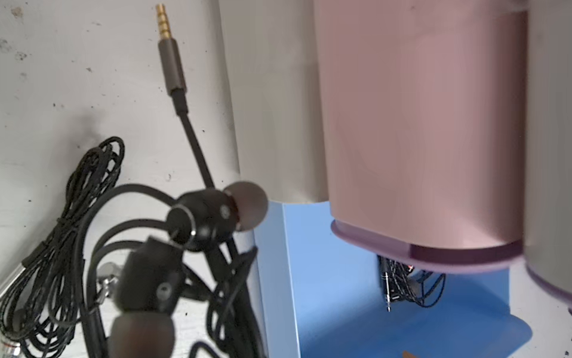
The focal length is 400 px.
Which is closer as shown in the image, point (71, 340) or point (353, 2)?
point (353, 2)

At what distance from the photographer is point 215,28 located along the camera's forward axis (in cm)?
22.2

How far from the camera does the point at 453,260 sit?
0.12 m

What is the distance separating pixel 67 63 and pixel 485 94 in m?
0.17

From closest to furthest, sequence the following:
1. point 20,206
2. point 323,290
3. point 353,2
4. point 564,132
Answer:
point 564,132 < point 353,2 < point 20,206 < point 323,290

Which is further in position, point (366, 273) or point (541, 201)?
point (366, 273)

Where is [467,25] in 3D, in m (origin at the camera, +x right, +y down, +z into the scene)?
(0.046, -0.037, 0.106)

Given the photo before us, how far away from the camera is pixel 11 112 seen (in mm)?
168

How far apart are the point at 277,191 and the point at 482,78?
0.331 feet

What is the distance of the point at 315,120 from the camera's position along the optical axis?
162 mm

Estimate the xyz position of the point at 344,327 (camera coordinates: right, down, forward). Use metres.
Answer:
(0.040, 0.098, 0.289)

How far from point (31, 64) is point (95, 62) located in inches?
1.08

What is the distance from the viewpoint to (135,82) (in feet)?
0.65

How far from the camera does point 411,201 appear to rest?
4.90 inches

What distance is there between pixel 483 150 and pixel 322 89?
6.1 cm

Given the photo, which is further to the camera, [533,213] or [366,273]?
[366,273]

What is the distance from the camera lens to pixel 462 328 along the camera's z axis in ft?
1.00

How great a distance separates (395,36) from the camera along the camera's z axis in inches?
4.64

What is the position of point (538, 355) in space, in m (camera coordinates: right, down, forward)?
(0.277, 0.182, 0.467)

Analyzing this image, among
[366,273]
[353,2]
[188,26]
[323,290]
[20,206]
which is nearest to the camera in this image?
[353,2]

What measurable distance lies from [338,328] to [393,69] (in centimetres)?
20.9

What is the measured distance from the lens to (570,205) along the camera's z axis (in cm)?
9.2

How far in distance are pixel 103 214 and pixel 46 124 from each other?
47 millimetres
